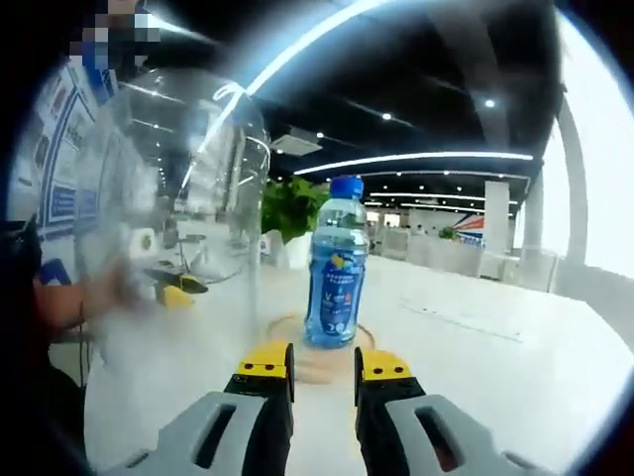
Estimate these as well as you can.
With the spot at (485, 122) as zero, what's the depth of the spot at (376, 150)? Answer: 1.83 metres
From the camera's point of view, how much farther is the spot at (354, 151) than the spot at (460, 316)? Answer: 3.75 metres
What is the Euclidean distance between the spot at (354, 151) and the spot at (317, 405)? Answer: 4.53 metres
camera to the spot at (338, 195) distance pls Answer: 0.23 metres
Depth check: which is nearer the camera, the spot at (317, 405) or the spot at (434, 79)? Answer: the spot at (317, 405)
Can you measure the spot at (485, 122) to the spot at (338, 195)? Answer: 3.53 metres
